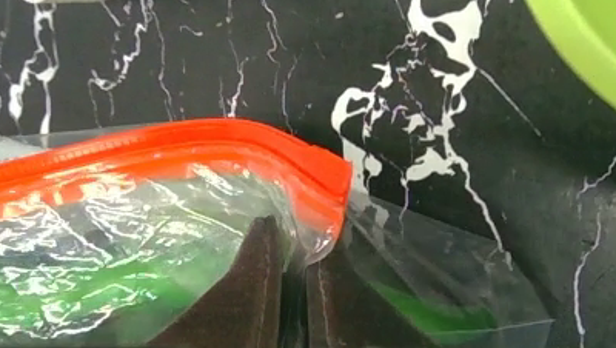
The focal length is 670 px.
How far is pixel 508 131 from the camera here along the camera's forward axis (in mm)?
232

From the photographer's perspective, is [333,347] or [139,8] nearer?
[333,347]

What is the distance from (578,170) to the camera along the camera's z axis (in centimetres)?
22.3

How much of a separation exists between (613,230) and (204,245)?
14.2 centimetres

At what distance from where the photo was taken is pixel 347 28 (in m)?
0.256

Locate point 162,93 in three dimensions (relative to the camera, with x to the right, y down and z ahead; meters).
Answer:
(-0.069, -0.038, 0.315)

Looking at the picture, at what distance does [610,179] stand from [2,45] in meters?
0.322

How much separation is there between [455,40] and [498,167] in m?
0.047

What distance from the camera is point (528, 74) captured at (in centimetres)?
22.4

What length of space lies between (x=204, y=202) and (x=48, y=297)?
0.050 meters

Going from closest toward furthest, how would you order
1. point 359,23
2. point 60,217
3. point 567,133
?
1. point 60,217
2. point 567,133
3. point 359,23

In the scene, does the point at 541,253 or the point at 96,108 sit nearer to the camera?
the point at 541,253

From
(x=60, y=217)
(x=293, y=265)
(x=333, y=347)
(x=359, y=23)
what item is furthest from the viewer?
(x=359, y=23)

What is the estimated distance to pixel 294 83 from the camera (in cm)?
27.4

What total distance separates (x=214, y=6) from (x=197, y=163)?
0.156 meters

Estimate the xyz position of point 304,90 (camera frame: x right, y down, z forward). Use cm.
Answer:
(-0.2, -3.4, 27.3)

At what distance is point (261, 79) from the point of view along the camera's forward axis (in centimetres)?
28.3

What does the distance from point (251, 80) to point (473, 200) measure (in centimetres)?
10.6

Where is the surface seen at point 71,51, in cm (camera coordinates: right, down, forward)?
(-12.2, -6.4, 34.3)

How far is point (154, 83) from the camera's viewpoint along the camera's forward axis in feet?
1.040

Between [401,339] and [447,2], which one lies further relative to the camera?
[447,2]

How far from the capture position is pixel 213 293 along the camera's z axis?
101 millimetres

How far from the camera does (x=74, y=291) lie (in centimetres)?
16.4
